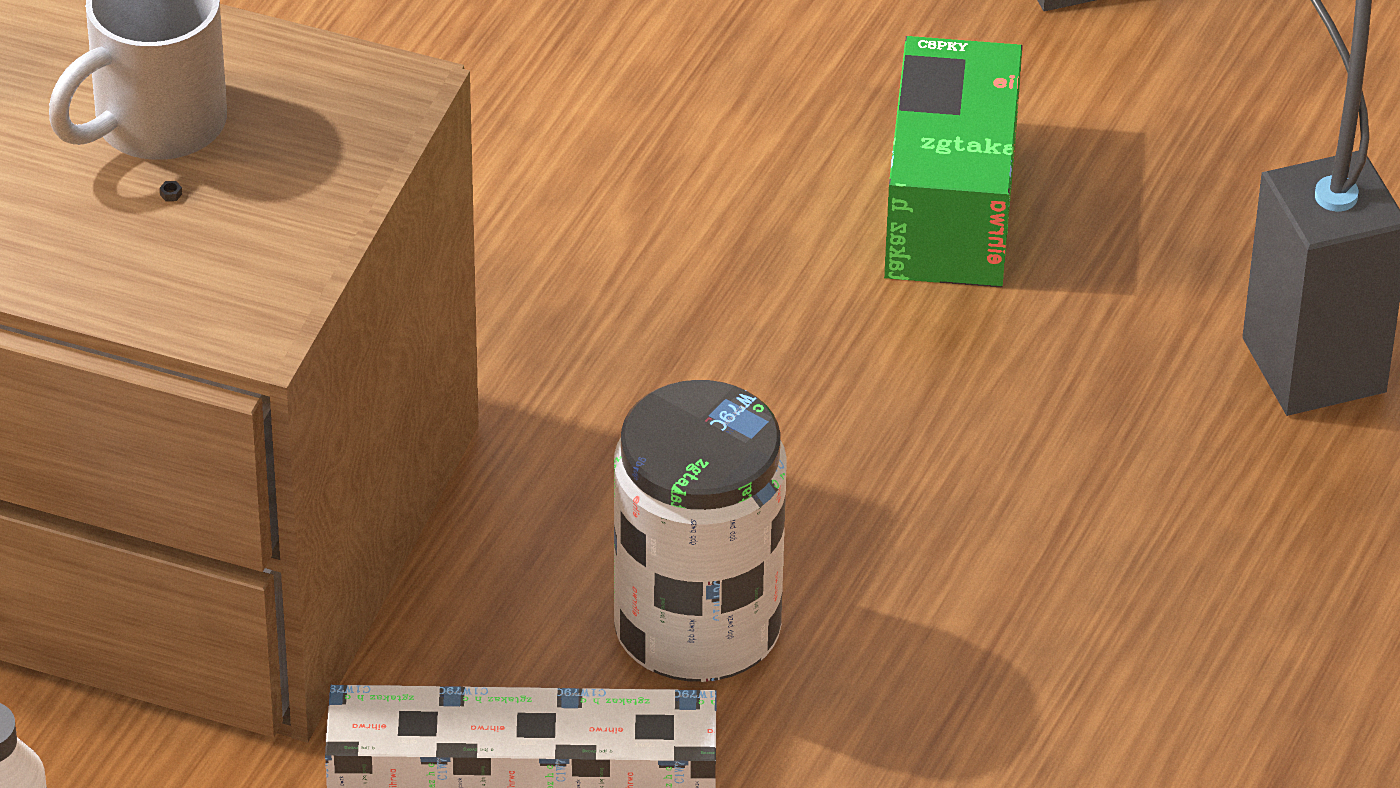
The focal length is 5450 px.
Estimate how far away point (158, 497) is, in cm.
268.0
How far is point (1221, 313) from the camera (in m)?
3.02
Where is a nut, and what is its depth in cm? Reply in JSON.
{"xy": [169, 187], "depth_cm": 270.3}
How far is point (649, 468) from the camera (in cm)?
273.2
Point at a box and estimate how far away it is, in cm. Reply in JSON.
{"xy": [953, 161], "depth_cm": 299.8}
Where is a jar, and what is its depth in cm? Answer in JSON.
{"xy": [699, 531], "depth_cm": 273.7}
